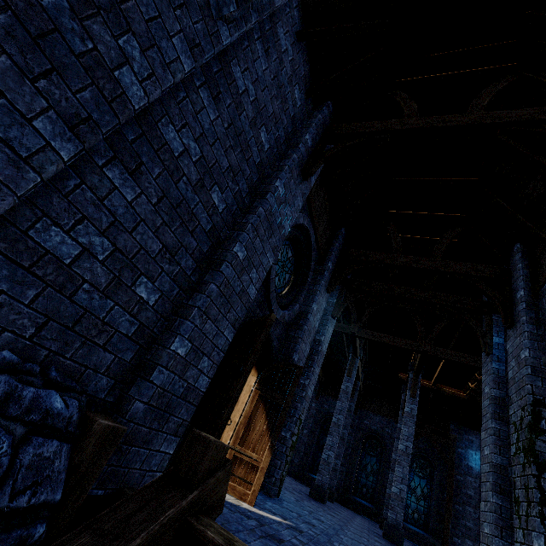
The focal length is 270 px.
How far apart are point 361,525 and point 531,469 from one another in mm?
9215

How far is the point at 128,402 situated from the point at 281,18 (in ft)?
19.1

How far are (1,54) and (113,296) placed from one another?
1807mm

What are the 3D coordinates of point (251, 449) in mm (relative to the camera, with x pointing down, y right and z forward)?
(3428, -423, 5312)

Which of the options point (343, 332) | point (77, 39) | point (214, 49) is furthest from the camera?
point (343, 332)

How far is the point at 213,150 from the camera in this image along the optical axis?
3.48 meters

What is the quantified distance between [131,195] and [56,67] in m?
1.04

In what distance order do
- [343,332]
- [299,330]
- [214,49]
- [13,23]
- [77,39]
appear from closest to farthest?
[13,23]
[77,39]
[214,49]
[299,330]
[343,332]

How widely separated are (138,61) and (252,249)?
8.13 ft

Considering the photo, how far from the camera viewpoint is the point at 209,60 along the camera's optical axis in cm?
319

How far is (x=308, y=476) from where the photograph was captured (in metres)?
18.3

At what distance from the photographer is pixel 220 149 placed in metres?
3.59

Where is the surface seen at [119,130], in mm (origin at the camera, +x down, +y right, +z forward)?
(-1263, -1353, 2412)

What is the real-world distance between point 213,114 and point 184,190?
107cm

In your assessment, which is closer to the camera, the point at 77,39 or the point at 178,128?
the point at 77,39

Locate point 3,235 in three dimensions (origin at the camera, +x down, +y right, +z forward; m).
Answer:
(-0.25, -1.82, 1.85)

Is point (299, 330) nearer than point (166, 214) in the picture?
No

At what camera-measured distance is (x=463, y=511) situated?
15664 mm

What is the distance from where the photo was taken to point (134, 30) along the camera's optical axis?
2105 mm

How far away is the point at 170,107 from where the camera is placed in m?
2.82

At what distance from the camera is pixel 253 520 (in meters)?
4.11

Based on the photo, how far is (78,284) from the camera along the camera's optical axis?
232 centimetres

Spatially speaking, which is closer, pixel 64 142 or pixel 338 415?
pixel 64 142
